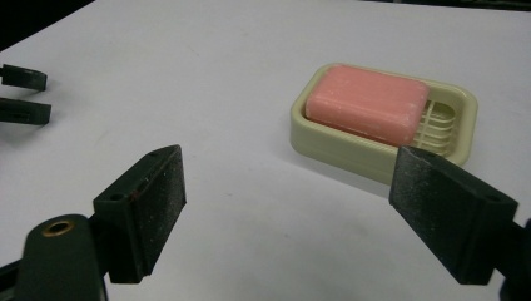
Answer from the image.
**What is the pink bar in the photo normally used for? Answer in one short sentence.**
It is normally used for washing hands or the body.

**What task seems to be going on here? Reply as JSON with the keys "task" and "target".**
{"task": "reaching with an open gripper, probably to pick something up", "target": "soap bar or its dish"}

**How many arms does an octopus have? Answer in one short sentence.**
An octopus has eight arms.

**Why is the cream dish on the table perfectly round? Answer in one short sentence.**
The dish isn't round; it is roughly rectangular with rounded corners.

